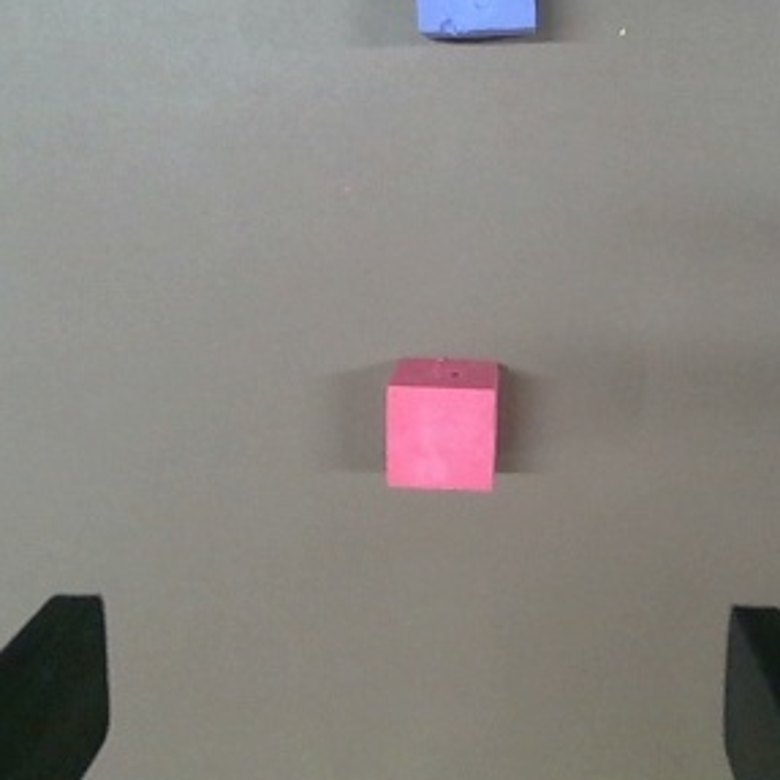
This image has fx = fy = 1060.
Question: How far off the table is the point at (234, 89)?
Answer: 0.000 m.

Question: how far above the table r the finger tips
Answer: 0.466 m.

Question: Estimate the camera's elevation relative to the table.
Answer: 0.617 m.

